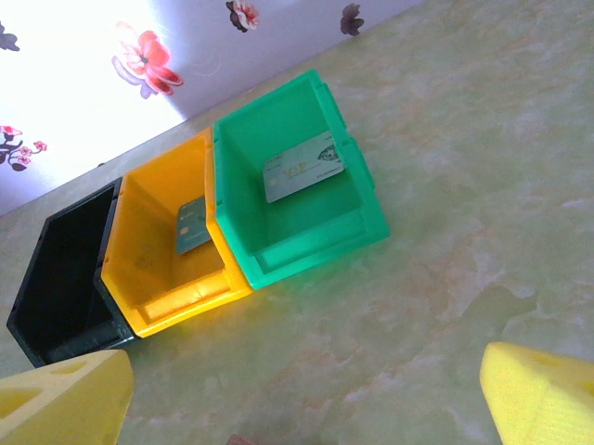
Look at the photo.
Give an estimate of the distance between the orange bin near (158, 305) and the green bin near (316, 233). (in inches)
Approximately 6.1 inches

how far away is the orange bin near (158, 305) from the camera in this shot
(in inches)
Approximately 12.4 inches

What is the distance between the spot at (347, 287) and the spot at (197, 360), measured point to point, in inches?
Approximately 5.9 inches

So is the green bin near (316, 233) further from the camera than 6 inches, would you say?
Yep

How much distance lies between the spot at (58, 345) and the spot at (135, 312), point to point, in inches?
Approximately 4.0 inches

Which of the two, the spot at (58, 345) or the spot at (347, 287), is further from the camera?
The spot at (58, 345)

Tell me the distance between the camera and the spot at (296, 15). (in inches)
Approximately 19.0 inches

